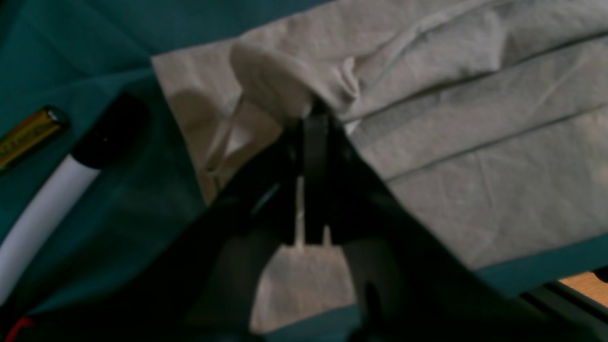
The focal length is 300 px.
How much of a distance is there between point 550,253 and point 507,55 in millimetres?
123

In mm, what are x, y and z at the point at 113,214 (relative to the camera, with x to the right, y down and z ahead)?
(-107, 25, 171)

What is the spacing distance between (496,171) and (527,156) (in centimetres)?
2.1

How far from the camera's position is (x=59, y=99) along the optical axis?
6.46 inches

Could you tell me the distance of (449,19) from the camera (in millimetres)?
158

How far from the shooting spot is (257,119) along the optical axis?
0.155 metres

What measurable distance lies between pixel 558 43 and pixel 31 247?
315 mm

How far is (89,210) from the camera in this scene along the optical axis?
0.171 metres

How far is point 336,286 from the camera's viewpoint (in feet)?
0.579

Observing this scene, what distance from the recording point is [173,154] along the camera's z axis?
0.552 ft

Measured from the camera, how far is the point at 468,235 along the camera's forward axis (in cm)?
17.5

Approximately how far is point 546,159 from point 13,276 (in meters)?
0.311

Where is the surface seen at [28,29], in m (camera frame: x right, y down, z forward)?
(-0.148, -0.077, 0.160)

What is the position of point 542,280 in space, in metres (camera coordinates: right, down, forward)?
(0.148, 0.068, 0.179)

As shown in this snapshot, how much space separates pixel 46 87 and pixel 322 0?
0.158 meters

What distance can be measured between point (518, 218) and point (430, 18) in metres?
0.129

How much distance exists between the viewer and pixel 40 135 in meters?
0.155

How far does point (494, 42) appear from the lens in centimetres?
15.9
